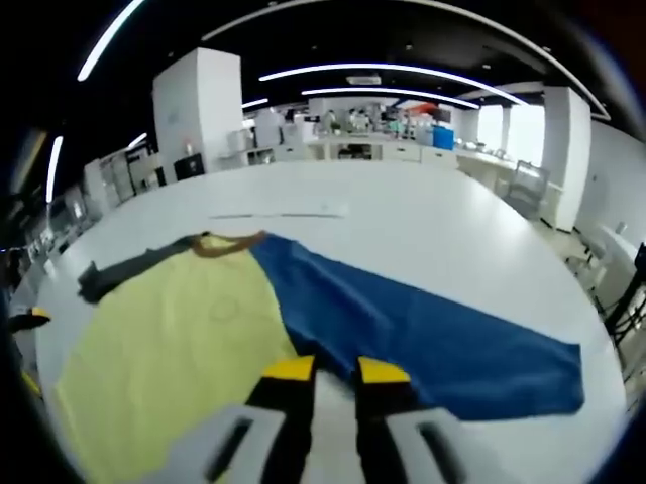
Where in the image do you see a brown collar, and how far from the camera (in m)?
(x=228, y=242), 0.30 m
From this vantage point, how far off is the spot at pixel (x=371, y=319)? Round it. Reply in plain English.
0.17 m from the camera.
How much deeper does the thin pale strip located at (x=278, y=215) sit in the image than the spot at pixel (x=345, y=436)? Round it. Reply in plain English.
Depth difference is 0.28 m.
